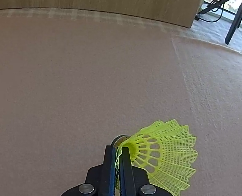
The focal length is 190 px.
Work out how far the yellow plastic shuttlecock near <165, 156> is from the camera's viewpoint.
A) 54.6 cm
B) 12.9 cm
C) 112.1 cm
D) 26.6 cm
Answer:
B) 12.9 cm
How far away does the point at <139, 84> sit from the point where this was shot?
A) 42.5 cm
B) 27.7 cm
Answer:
B) 27.7 cm
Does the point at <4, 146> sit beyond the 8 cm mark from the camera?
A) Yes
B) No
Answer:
A) Yes
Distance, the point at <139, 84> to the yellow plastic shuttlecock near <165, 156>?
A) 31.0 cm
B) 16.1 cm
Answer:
B) 16.1 cm
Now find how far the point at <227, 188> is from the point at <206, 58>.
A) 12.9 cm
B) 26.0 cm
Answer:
B) 26.0 cm
